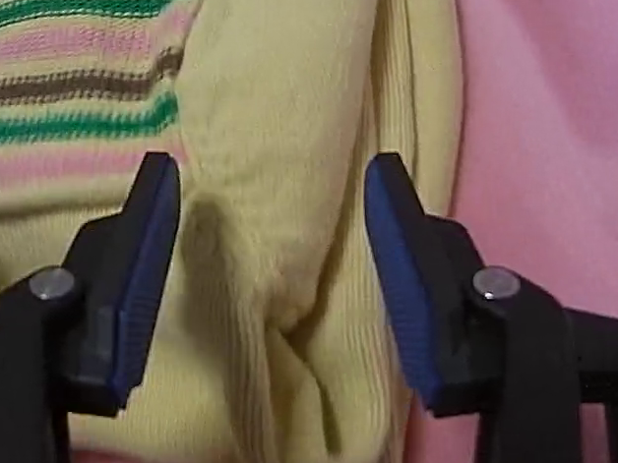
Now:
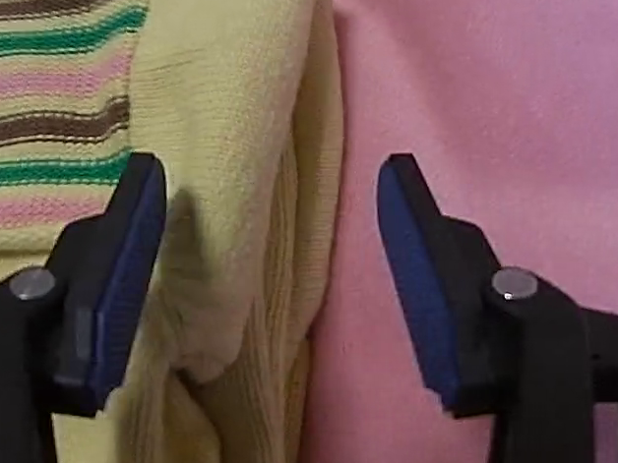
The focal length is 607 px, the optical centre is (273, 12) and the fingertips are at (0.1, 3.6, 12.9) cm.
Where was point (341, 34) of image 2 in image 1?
[459, 3]
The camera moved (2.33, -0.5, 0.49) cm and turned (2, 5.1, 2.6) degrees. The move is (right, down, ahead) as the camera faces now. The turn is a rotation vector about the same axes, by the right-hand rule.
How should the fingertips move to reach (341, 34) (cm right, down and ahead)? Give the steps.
Same point in image 1: (459, 3)
Lens distortion: too large to triangulate
Depth by eye ~ 19.4 cm
Right of the camera = (x - centre x) * depth / focal length = (341 - 273) * 19.4 / 607 = 2.2 cm
Down from the camera = (y - centre y) * depth / focal length = (34 - 12) * 19.4 / 607 = 0.7 cm
Offset = (right, down, depth) - fingertips = (2.2, 0.7, 19.4) - (0.1, 3.6, 12.9) = (2.1, -2.9, 6.5) cm
Between the fingers? no
